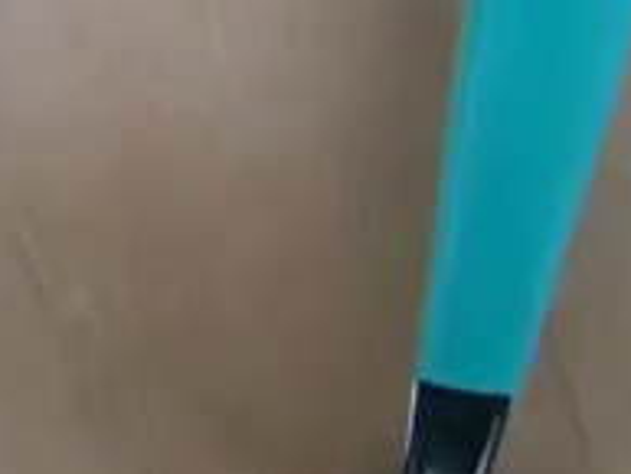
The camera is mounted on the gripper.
Question: Give the depth of pixel column 230, row 47 relative to the camera.
a: 18.6 cm
b: 10.4 cm
Answer: b

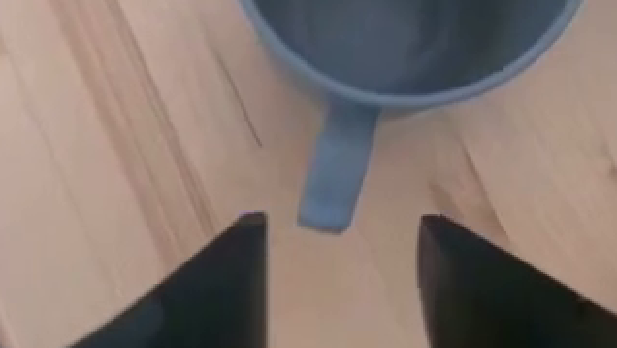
Question: Give the depth of pixel column 57, row 18 relative to the camera.
a: 14.9 cm
b: 22.6 cm
Answer: b

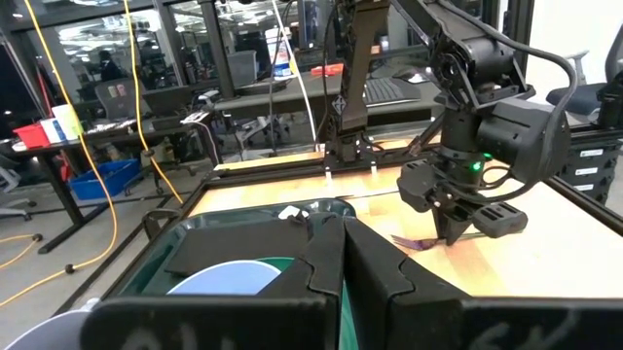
Question: Give the depth of pixel column 126, row 87 relative to the camera.
a: 90.4 cm
b: 310.4 cm
c: 167.5 cm
Answer: b

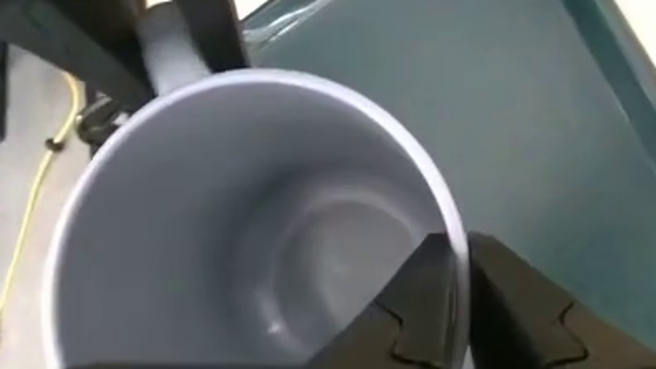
Question: Give the depth of pixel column 27, row 192 relative to the camera.
a: 116.0 cm
b: 522.8 cm
c: 246.2 cm
Answer: c

